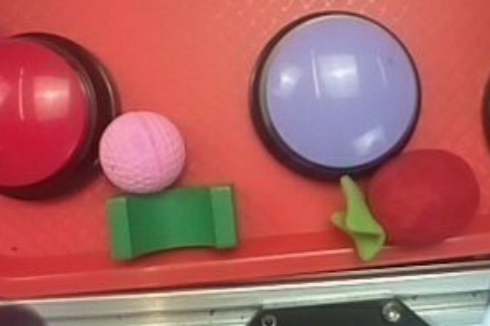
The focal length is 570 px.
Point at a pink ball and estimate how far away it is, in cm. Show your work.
Location: (144, 149)
Edge pixels: (99, 152), (185, 152)
Size in the image = 185 - 99 = 86 px
Actual size ≈ 4.0 cm
Depth = focal length * actual size / size in the image = 570 * 4.0 / 86 = 26.5 cm
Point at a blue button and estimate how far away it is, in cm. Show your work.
Location: (335, 90)
Edge pixels: (256, 106), (418, 81)
Size in the image = sqrt((418 - 256)^2 + (106 - 81)^2) = 164 px
Actual size ≈ 7.7 cm
Depth = focal length * actual size / size in the image = 570 * 7.7 / 164 = 26.8 cm
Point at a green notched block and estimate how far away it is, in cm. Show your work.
Location: (171, 221)
Edge pixels: (110, 228), (235, 215)
Size in the image = sqrt((235 - 110)^2 + (228 - 215)^2) = 126 px
Actual size ≈ 5.8 cm
Depth = focal length * actual size / size in the image = 570 * 5.8 / 126 = 26.2 cm
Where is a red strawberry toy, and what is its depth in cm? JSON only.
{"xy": [427, 192], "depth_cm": 25.6}
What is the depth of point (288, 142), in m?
0.266
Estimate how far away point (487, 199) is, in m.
0.292
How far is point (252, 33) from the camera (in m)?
0.298
